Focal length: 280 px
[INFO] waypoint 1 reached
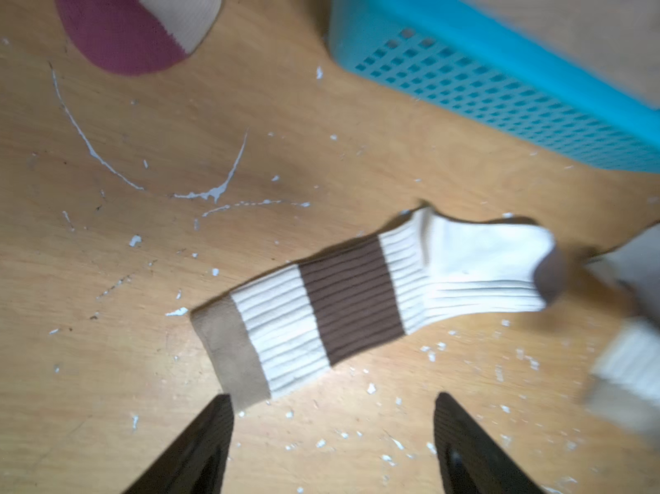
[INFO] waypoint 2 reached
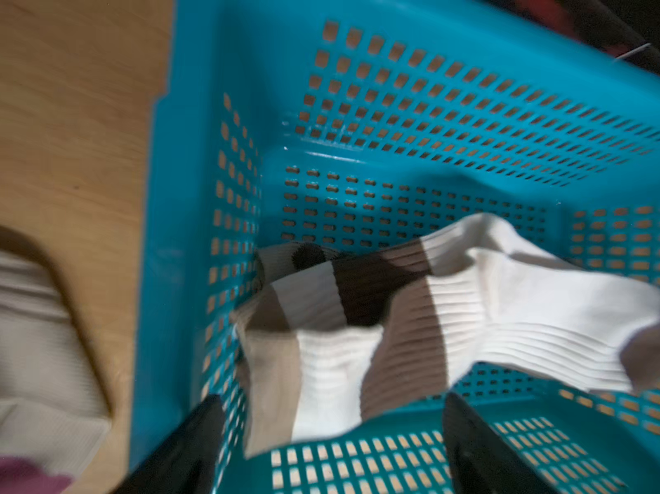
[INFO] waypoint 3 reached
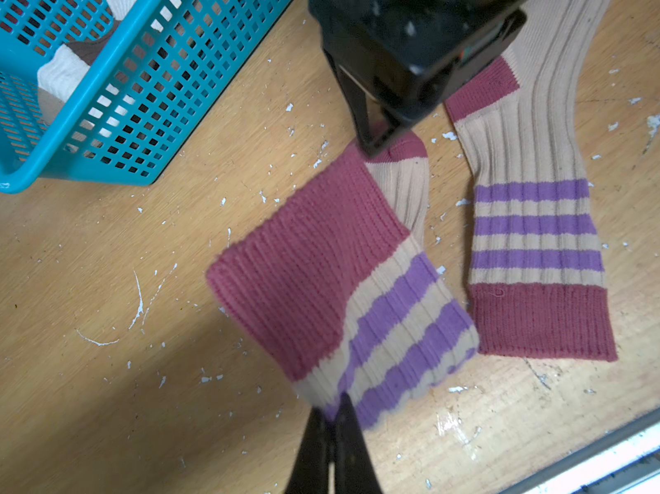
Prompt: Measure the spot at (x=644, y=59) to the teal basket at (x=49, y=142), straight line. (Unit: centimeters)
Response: 37.6

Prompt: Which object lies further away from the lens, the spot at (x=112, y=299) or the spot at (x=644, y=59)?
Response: spot at (x=112, y=299)

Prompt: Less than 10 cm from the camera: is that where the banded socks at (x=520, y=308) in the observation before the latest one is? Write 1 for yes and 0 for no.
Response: 0

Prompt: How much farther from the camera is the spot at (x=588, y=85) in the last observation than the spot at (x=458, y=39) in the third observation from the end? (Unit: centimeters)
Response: 9.4

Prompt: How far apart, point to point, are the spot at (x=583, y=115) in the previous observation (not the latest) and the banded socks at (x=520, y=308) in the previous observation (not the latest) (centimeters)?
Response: 11.2

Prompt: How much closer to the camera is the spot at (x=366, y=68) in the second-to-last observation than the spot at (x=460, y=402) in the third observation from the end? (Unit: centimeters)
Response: 11.4

